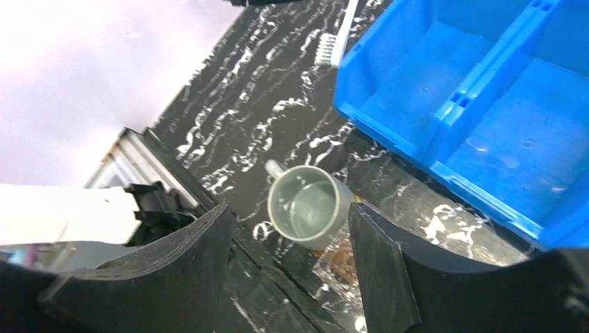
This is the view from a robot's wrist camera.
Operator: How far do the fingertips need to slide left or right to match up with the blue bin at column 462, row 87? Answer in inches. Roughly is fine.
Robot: Looks like 8 inches right.
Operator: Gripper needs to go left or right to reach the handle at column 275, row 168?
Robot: From what I can see, left.
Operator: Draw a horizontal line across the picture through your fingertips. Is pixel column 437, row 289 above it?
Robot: No.
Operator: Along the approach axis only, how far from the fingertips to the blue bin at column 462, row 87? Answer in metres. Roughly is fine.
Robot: About 0.19 metres along the axis.
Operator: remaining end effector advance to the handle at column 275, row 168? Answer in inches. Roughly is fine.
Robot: Estimated 7 inches.
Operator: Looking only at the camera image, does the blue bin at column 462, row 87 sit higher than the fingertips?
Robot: Yes.
